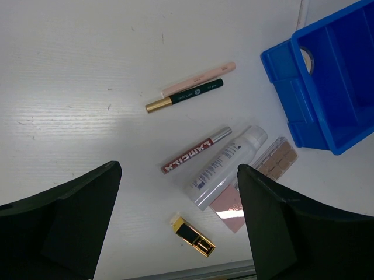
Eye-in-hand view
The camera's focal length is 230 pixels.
In this picture, how far from the camera is the red-silver pencil at pixel (x=193, y=153), in inches? Digits only. 14.3
State how much farther from the camera the black-gold pencil at pixel (x=186, y=95) is than the point at (x=55, y=236). Measure in inches. Digits only. 10.8
Which is closer to where the photo was taken from, the point at (x=25, y=170) or the flat pink palette at pixel (x=230, y=205)? point at (x=25, y=170)
